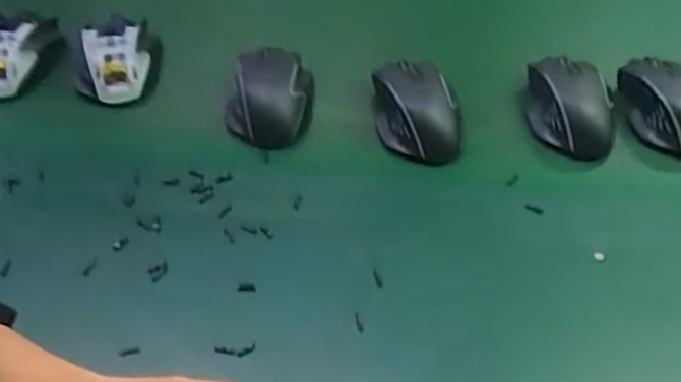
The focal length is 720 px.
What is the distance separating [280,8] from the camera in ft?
2.827

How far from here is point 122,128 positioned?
64.7 cm

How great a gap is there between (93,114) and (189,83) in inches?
3.59

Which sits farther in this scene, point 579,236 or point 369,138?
point 369,138

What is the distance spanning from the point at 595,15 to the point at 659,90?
0.281 m

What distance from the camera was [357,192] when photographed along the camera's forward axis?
1.955 ft

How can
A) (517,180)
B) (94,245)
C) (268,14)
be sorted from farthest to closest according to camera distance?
(268,14) → (517,180) → (94,245)

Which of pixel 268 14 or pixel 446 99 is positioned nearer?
pixel 446 99

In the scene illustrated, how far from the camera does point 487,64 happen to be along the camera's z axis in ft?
2.944

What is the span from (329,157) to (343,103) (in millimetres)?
64

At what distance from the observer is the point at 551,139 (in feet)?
2.127

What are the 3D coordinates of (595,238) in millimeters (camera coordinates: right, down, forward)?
(201, 37, 570)

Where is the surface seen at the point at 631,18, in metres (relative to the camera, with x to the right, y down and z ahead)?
(0.355, -0.210, 0.880)

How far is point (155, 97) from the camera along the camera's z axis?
0.661 m

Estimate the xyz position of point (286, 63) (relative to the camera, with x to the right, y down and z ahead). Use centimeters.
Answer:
(-5.1, -12.1, 68.2)

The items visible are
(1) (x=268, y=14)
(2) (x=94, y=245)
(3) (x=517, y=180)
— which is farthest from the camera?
(1) (x=268, y=14)

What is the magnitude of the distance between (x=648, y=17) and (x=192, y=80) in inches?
22.01

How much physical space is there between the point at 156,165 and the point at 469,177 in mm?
266

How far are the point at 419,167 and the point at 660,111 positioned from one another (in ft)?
0.713

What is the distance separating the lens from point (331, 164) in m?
0.623

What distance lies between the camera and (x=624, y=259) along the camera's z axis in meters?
0.564

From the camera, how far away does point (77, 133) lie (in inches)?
25.07
